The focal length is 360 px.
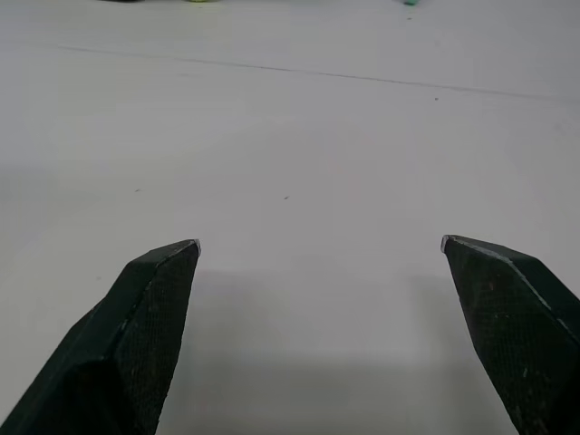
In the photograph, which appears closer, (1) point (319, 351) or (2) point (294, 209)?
(1) point (319, 351)

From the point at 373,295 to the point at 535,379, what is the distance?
0.188 ft

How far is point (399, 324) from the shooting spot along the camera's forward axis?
0.111 meters

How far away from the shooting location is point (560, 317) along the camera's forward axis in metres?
0.060

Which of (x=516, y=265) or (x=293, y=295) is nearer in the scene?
(x=516, y=265)

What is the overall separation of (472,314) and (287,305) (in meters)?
0.053

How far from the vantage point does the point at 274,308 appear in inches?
4.41

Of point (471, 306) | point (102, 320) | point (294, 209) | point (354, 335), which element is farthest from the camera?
point (294, 209)

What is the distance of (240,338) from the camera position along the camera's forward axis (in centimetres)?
10.1

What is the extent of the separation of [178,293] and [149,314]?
17mm

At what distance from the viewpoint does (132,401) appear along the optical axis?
0.062 metres

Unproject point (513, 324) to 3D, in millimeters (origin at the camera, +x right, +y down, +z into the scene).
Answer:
(45, 22, 70)

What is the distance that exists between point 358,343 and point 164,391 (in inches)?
2.30

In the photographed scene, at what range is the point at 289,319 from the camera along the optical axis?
0.111m

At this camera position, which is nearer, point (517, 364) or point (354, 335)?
point (517, 364)

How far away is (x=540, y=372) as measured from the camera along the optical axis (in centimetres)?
6.3

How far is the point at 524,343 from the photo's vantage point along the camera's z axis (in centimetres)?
6.7

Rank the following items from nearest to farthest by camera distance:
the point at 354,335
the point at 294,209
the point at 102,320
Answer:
the point at 102,320
the point at 354,335
the point at 294,209

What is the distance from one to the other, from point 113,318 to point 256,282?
59 millimetres

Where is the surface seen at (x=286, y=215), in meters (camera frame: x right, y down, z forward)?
(0.001, -0.001, 0.146)

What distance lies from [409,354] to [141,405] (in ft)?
0.243

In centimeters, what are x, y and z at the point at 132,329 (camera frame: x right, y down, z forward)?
(-2.7, 2.0, 6.2)

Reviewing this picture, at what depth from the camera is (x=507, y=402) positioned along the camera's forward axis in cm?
7.2
